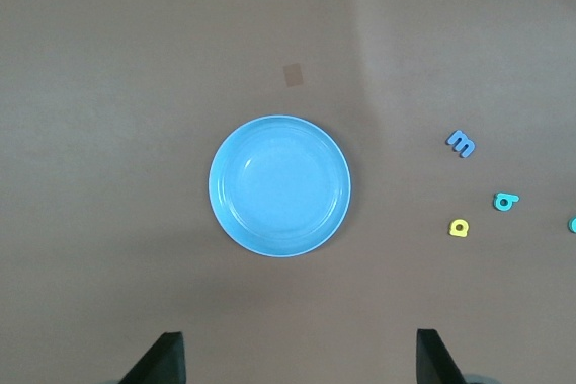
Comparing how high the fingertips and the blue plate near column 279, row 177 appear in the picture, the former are lower.
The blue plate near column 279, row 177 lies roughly 41 centimeters from the fingertips.
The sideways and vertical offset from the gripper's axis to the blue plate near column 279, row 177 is 6 centimeters left and 4 centimeters up.
